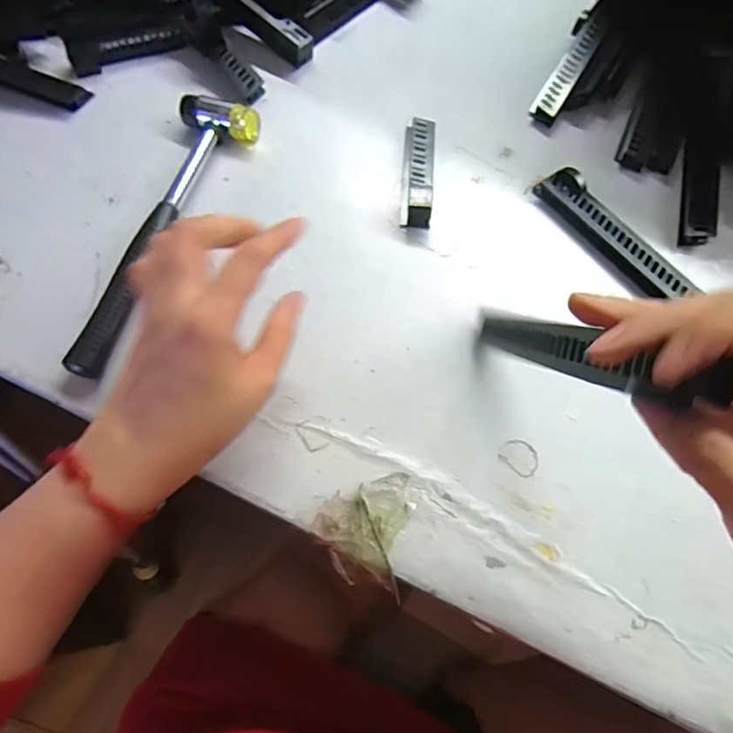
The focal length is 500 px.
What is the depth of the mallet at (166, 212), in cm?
36.2
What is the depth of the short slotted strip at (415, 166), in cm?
38.3
